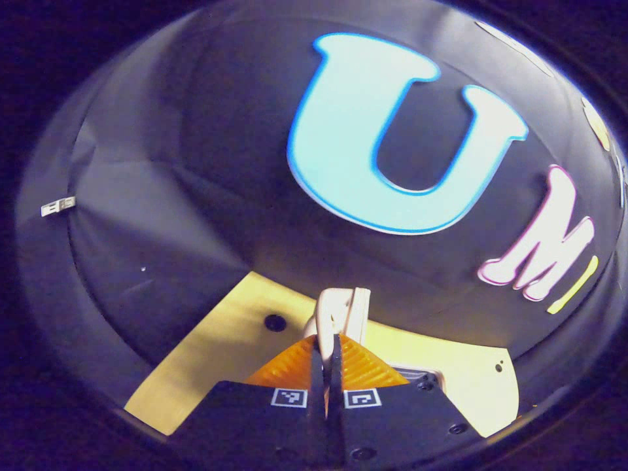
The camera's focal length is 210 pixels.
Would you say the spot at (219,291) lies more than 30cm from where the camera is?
yep

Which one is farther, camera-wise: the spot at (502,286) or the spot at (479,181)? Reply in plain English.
Probably the spot at (502,286).

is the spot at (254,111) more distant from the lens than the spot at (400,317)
nope

